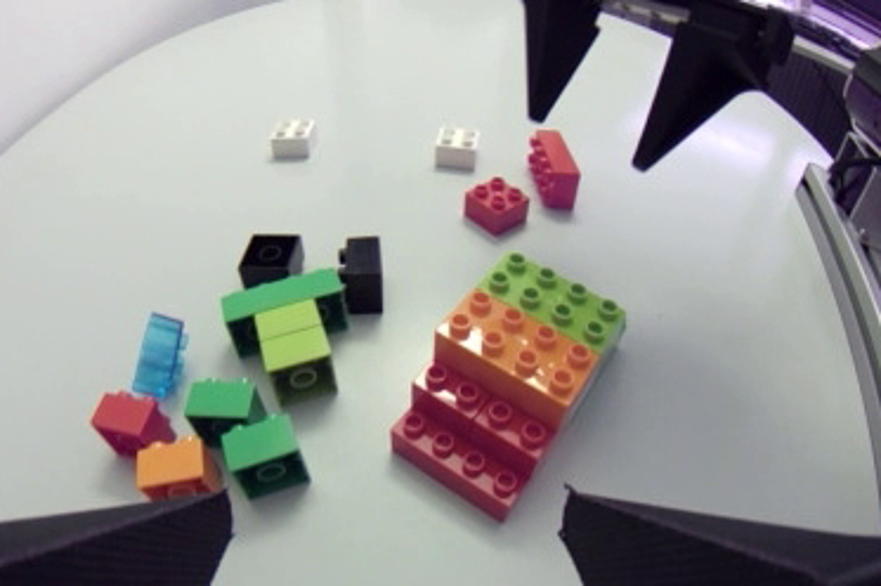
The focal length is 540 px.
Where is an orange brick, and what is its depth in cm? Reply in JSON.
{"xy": [508, 350], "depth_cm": 21.2}
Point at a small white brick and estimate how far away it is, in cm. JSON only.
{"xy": [457, 142], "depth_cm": 38.1}
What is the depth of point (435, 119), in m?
0.44
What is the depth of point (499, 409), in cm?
21.7
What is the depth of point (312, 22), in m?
0.66
